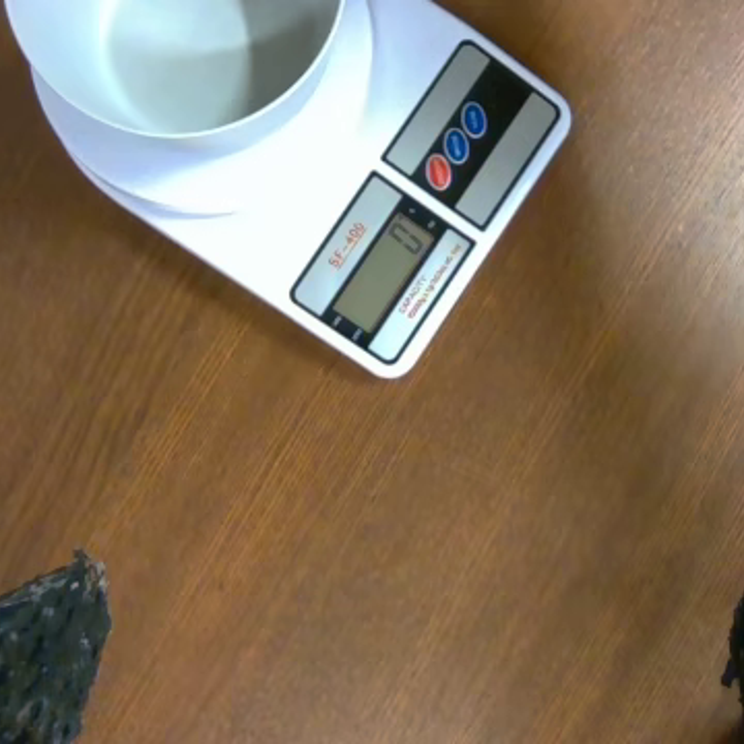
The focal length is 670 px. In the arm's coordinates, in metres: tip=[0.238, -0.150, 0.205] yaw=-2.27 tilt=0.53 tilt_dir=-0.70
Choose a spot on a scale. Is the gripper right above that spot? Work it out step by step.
Scale: at (350, 215)
Going straight down, the gripper lands at: (427, 479)
Error right in the image ≈ -0.035 m
Error up in the image ≈ 0.116 m
Image right, in the arm's axes = (cos(yaw), sin(yaw)) = (cos(-2.27), sin(-2.27)) = (-0.644, -0.765)
Image up, in the arm's axes = (-sin(yaw), cos(yaw)) = (0.765, -0.644)
Move = error right * image right + error up * image up = -0.035 * (-0.644, -0.765) + 0.116 * (0.765, -0.644) = (0.111, -0.048) m
New position = tip + move = (0.238, -0.150) + (0.111, -0.048) = (0.349, -0.198) m
Length of the move = sqrt(0.111^2 + (-0.048)^2) = 0.121 m
Lined up (within 0.02 m)? 0.121 >= 0.02, so no
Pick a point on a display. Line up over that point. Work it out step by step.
Display: at (391, 261)
Going straight down, the gripper lands at: (427, 479)
Error right in the image ≈ -0.017 m
Error up in the image ≈ 0.097 m
Image right, in the arm's axes = (cos(yaw), sin(yaw)) = (cos(-2.27), sin(-2.27)) = (-0.644, -0.765)
Image up, in the arm's axes = (-sin(yaw), cos(yaw)) = (0.765, -0.644)
Move = error right * image right + error up * image up = -0.017 * (-0.644, -0.765) + 0.097 * (0.765, -0.644) = (0.085, -0.049) m
New position = tip + move = (0.238, -0.150) + (0.085, -0.049) = (0.323, -0.199) m
Length of the move = sqrt(0.085^2 + (-0.049)^2) = 0.098 m
Lined up before moving (within 0.02 m)? 0.098 >= 0.02, so no
